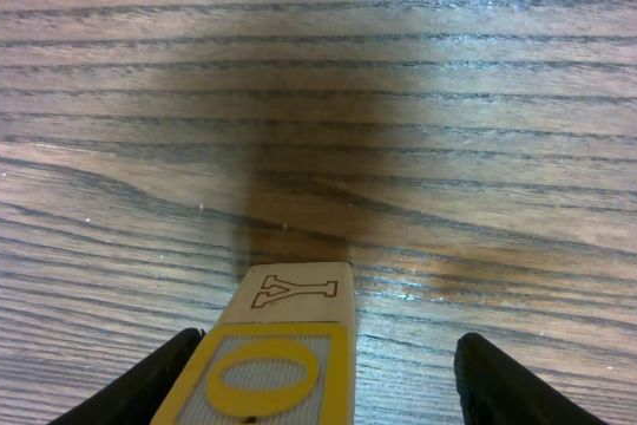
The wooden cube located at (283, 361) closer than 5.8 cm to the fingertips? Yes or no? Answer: Yes.
